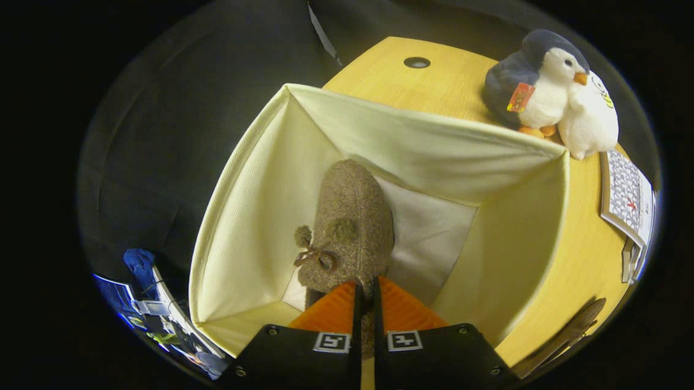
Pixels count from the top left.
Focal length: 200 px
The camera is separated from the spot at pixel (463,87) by 0.27 m.
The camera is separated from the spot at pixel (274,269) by 0.21 m.
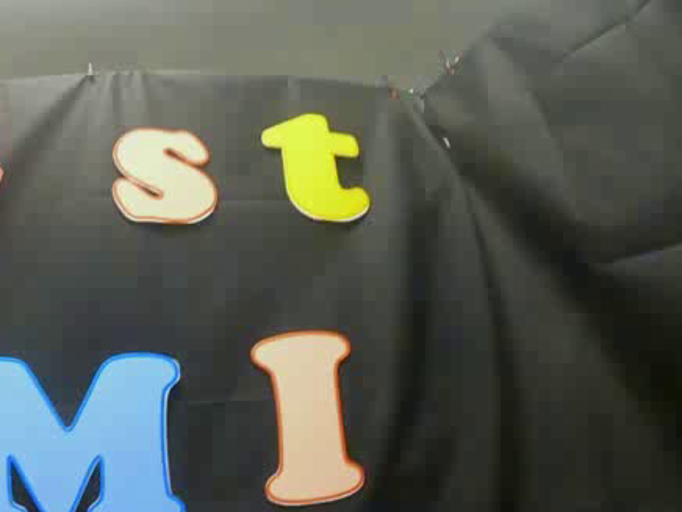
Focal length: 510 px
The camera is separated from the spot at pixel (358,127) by 1.13 m.
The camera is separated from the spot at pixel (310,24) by 2.32 m.
